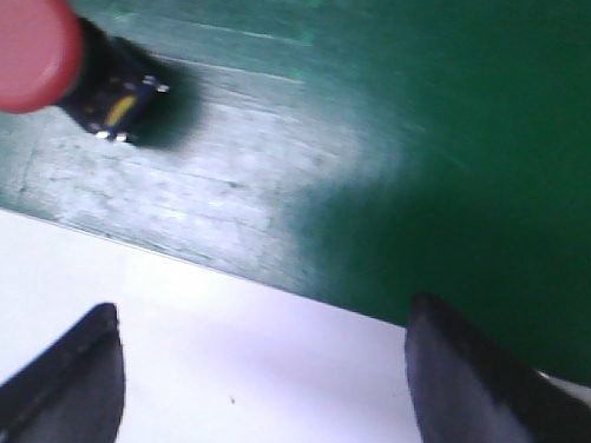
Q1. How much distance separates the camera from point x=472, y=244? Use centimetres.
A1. 22.0

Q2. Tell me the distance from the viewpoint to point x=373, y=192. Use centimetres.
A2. 22.1

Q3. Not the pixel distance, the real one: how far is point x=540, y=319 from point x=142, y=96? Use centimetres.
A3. 16.6

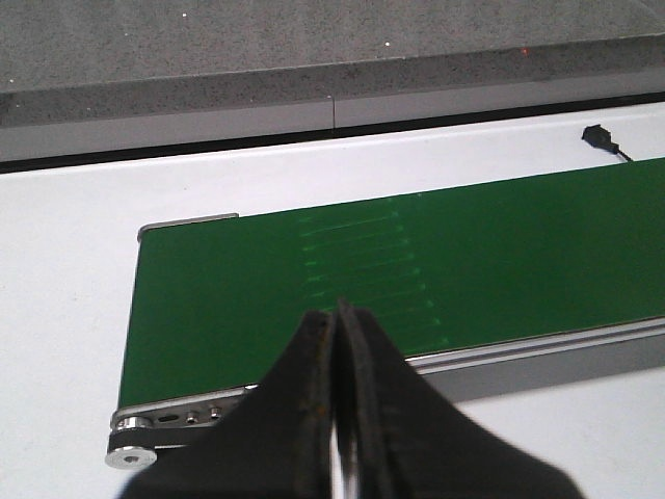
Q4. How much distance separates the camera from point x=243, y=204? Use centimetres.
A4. 52.8

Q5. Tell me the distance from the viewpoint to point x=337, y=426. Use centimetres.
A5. 9.4

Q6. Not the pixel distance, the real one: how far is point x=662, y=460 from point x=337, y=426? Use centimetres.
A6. 34.9

